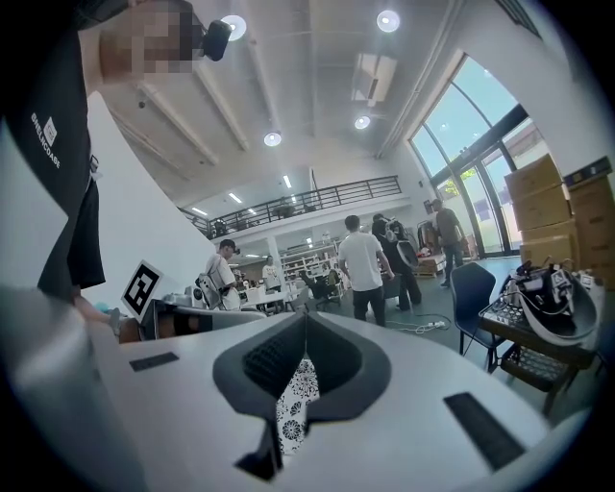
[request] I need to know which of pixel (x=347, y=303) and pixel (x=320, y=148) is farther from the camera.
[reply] pixel (x=320, y=148)
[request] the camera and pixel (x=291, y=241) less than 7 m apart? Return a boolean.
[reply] true
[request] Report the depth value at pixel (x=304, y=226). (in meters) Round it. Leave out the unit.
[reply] 4.7
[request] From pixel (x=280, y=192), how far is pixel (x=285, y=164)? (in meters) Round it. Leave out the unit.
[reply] 1.4
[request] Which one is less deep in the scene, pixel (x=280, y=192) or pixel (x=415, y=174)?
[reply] pixel (x=415, y=174)
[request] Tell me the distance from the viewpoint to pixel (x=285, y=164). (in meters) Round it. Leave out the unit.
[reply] 4.9
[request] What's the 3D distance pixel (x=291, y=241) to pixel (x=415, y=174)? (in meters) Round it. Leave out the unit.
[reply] 4.9
